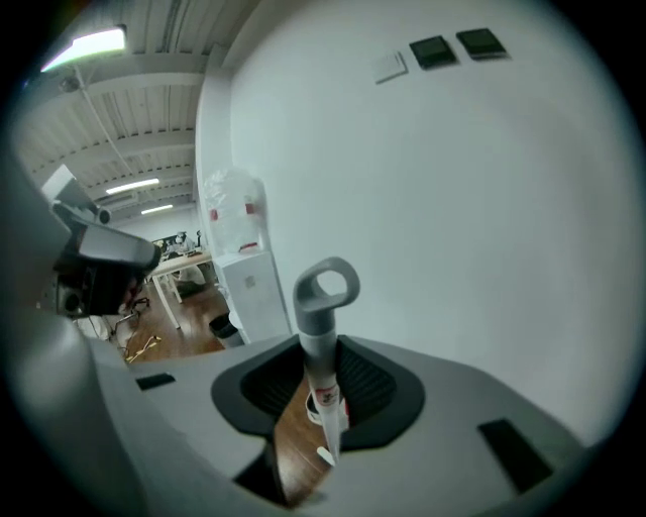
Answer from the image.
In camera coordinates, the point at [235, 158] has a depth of 912 mm.
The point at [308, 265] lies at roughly 630 mm from the camera.
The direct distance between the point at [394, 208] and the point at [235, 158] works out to 1170 mm.
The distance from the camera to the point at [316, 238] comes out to 551 mm.
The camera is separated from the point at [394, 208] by 333 mm.
